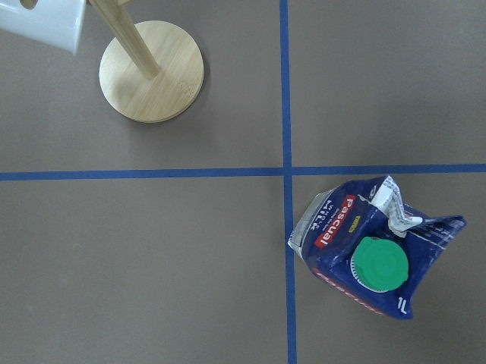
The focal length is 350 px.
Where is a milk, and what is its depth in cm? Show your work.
Position in the image: (376, 254)
Opposite edges: (342, 291), (399, 192)
Apparent size = √((399 - 342)² + (291 - 192)²) = 114 px
Real size ≈ 7.7 cm
Depth = focal length × real size / apparent size = 350 × 7.7 / 114 = 23.6 cm
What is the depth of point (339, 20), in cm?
44.1
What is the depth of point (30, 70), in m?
0.449
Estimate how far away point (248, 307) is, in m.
0.405
